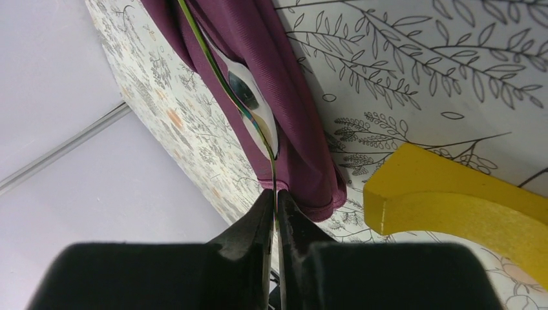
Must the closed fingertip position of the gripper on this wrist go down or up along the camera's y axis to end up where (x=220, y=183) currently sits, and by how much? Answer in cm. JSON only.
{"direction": "down", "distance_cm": 2.7}

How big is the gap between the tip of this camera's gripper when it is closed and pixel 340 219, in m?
0.07

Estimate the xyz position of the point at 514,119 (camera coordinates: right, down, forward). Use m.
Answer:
(0.057, -0.009, 0.067)

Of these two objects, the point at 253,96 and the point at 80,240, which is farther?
the point at 80,240

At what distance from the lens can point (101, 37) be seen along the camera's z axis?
44.7 cm

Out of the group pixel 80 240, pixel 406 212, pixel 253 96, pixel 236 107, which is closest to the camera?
pixel 406 212

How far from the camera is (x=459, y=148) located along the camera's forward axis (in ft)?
0.27

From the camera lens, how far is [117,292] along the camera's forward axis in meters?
0.03

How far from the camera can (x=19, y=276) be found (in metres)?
0.86

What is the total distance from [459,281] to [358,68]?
0.08 meters

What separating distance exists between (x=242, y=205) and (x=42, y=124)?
0.54 m

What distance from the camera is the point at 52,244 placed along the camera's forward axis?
2.924ft

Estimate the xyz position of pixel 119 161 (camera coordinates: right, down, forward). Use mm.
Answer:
(-551, 12, 975)

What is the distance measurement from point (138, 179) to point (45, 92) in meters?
0.53

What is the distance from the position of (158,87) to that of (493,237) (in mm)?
373

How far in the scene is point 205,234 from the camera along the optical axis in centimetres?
108.9

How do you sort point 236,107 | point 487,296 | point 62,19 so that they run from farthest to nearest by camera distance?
point 62,19
point 236,107
point 487,296

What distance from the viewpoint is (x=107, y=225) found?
0.96m

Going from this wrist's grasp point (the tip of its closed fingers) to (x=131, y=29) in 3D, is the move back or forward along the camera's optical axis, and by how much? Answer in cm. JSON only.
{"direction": "forward", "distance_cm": 12.6}

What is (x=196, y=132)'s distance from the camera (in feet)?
1.21

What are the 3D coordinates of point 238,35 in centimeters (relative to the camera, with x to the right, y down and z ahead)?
(-1.4, -4.6, 10.4)

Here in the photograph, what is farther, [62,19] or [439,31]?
[62,19]

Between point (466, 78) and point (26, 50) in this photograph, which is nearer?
point (466, 78)

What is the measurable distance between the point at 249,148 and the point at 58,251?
41.15 inches

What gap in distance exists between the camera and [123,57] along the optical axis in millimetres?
404

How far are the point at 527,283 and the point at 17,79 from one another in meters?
0.60

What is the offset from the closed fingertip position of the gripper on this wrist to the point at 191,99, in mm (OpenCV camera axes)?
(-83, -77, 127)
